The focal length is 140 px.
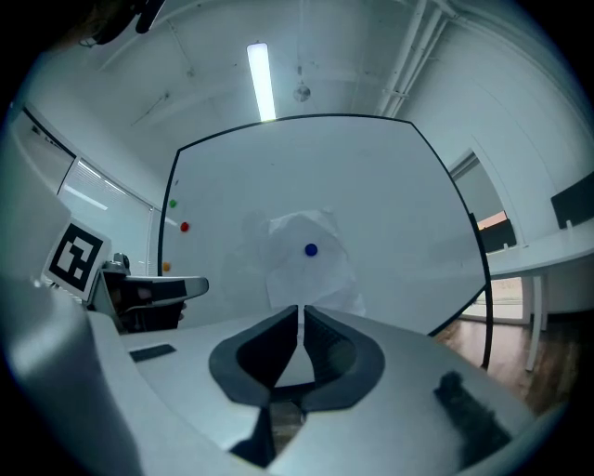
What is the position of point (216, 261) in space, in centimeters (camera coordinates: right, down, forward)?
(-21.0, 6.2, 32.5)

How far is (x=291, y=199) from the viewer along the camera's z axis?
36.8 cm

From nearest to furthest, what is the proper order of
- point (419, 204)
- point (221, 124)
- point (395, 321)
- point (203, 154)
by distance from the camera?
point (395, 321) → point (419, 204) → point (203, 154) → point (221, 124)

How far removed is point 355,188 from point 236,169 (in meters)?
0.372

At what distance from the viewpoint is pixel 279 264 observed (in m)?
0.325

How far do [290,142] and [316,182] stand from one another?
19.1cm

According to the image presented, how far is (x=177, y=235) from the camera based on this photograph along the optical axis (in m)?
0.341

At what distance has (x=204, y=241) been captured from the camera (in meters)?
0.338

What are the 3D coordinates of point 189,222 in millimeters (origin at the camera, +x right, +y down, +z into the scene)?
(-323, -43, 352)

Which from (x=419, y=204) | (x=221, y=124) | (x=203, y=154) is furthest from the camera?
(x=221, y=124)

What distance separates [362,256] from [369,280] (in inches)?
2.46

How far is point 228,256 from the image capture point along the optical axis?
12.95 inches

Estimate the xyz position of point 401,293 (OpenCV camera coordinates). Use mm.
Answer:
(267, 146, 305)

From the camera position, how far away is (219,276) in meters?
0.315

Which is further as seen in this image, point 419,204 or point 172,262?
point 419,204

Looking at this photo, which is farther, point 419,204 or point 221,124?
point 221,124

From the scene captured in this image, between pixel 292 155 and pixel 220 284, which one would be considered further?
pixel 292 155

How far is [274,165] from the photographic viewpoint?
400 millimetres

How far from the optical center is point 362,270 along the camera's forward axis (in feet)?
1.055

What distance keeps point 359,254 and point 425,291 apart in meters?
0.238

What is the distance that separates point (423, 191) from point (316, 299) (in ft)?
1.681

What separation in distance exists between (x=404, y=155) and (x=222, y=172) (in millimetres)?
669

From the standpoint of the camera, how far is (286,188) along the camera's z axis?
37.8 cm
